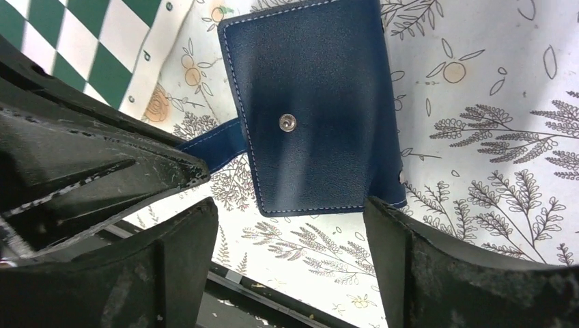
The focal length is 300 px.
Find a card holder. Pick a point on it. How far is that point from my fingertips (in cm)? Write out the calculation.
Where the fingertips would meet: at (290, 203), depth ~ 14.9 cm
Card holder: at (304, 48), depth ~ 13.5 cm
Forward = object depth - fingertip depth = 13.5 - 14.9 = -1.4 cm
Right of the fingertips ~ 0.7 cm
Down from the fingertips ~ -7.3 cm
Total distance = sqrt(forward**2 + right**2 + down**2) = sqrt((-1.4)**2 + 0.7**2 + (-7.3)**2) = 7.5 cm
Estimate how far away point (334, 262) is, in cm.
19.1
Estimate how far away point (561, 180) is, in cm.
13.0
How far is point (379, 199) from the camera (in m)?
0.141
